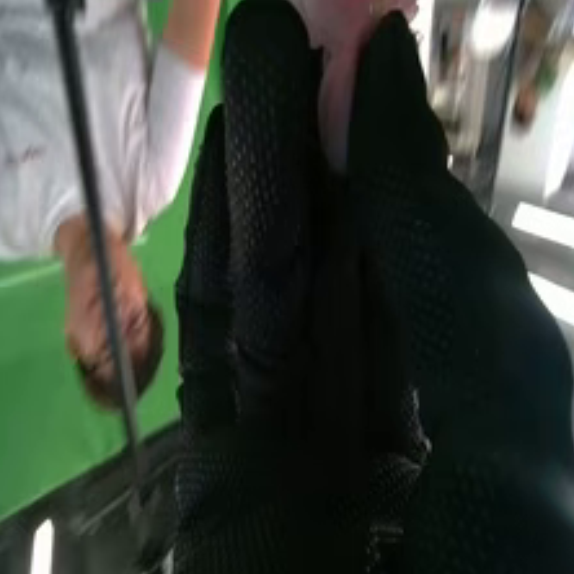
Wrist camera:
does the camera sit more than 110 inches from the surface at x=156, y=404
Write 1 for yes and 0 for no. 0
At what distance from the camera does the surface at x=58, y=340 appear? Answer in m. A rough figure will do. about 1.29 metres
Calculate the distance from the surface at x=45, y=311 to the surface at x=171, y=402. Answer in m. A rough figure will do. about 0.71 metres
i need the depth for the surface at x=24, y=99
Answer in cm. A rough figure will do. about 52 centimetres
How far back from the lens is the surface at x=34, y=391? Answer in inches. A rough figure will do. about 50 inches
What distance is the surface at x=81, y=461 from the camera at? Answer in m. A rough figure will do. about 1.47 metres
